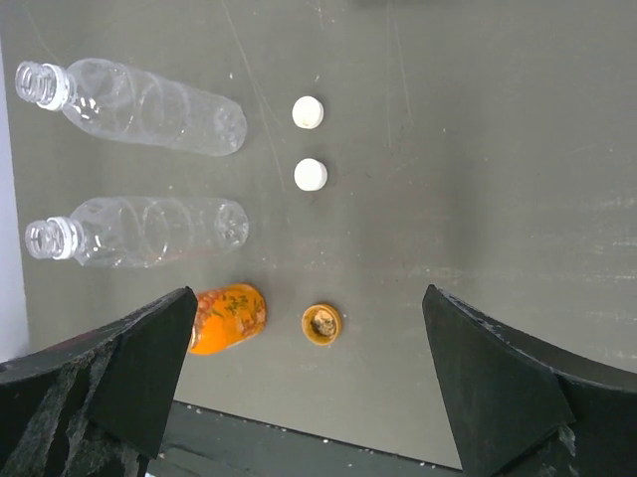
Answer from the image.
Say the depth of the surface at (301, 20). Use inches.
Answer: 15.5 in, roughly.
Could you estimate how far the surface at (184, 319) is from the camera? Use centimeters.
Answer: I'd say 13.7 cm.
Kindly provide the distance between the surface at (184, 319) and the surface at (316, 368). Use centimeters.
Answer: Straight line: 29.9 cm.
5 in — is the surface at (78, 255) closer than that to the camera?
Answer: No.
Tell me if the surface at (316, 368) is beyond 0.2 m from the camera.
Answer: Yes.
